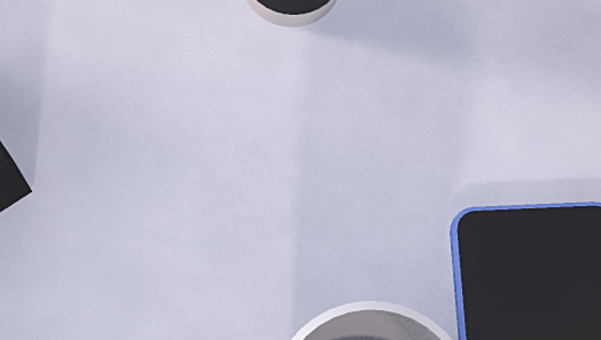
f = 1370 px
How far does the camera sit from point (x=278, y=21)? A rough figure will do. 58 centimetres or so.
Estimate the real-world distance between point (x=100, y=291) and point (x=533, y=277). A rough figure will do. 18 centimetres or so.
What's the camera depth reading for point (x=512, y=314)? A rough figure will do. Roughly 55 centimetres.
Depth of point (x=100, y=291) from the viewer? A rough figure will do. I'd estimate 55 centimetres.
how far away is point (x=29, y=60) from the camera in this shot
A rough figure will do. I'd say 58 centimetres.
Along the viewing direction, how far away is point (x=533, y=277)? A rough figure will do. The camera is 56 centimetres from point (x=533, y=277).
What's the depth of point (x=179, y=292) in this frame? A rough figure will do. I'd say 56 centimetres.
